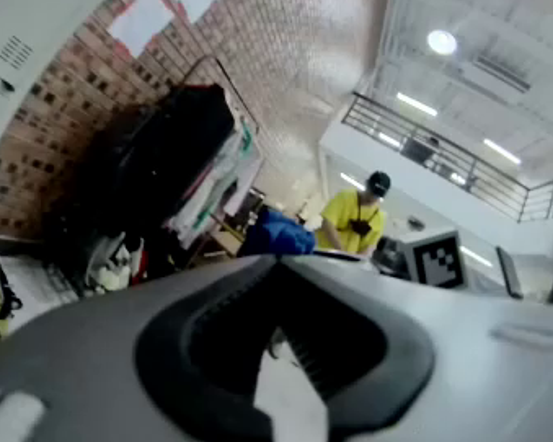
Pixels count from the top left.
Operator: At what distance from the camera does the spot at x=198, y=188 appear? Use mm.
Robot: 1071 mm
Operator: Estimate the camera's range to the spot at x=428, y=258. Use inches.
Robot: 8.9 in
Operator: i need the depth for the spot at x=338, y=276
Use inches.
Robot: 3.7 in
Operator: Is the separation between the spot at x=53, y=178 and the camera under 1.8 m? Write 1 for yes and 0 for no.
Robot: 1
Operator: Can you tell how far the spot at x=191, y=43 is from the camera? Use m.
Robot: 0.830 m
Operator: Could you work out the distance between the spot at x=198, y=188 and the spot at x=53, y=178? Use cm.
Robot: 60.2 cm
